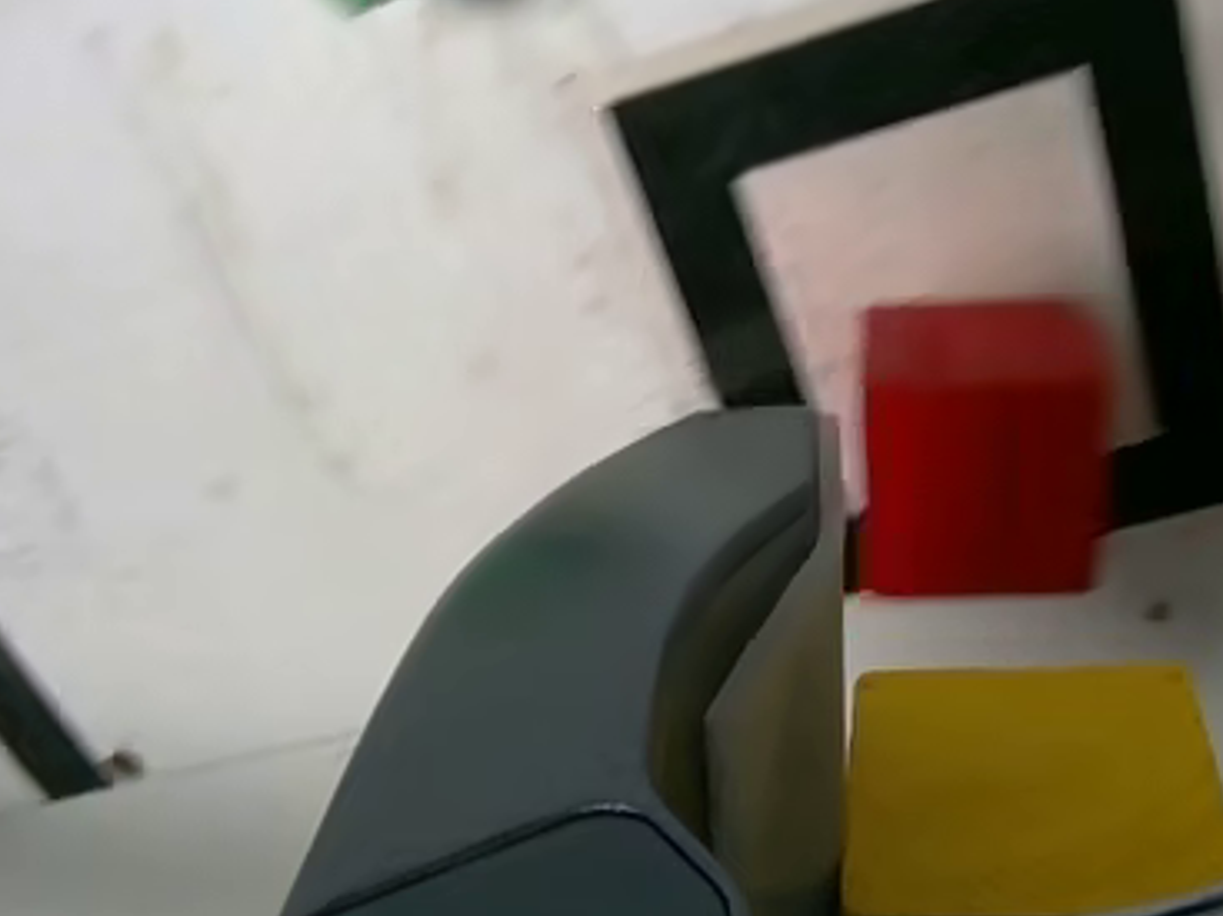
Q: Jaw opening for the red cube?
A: 39 mm.
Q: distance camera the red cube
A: 208 mm.
